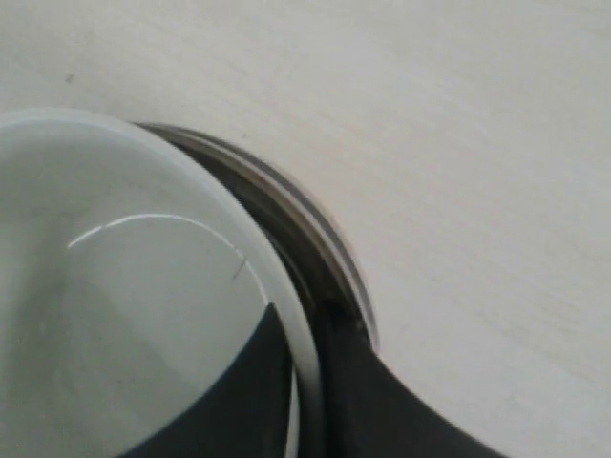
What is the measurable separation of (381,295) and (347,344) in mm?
100

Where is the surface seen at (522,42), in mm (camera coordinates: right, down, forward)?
(81, -62, 177)

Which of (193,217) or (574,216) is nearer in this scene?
(193,217)

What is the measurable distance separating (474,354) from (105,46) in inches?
7.73

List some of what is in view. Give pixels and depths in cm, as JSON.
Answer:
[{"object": "white bowl", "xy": [115, 316], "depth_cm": 15.9}, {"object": "pale desk", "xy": [458, 143], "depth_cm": 18.2}]

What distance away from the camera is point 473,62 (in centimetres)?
17.9

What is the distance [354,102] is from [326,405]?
129mm

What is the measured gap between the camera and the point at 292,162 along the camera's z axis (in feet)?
0.629

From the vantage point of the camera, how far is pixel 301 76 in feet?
0.620

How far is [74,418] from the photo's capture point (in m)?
0.151

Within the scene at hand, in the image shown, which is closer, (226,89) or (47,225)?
(47,225)

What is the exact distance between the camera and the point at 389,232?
0.188 meters

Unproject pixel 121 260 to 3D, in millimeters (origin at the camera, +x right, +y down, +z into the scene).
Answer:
(-61, 17, 159)

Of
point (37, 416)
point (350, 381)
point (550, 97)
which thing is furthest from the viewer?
point (550, 97)

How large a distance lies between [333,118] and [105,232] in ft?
0.310

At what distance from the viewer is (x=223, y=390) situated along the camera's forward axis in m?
0.078

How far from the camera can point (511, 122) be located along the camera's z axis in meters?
0.179

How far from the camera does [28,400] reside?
146mm
